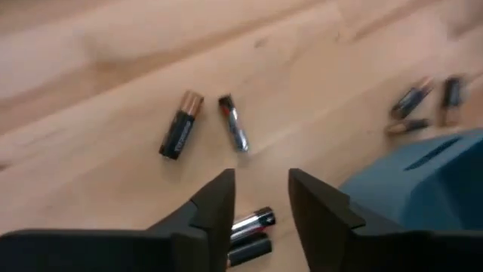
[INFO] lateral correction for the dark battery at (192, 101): 4.7 cm to the left.
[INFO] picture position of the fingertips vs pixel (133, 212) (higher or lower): Higher.
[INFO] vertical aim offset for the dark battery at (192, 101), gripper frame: 2.0 cm up.
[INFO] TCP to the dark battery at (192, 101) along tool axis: 7.7 cm.
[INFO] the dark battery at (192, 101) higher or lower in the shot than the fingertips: Higher.
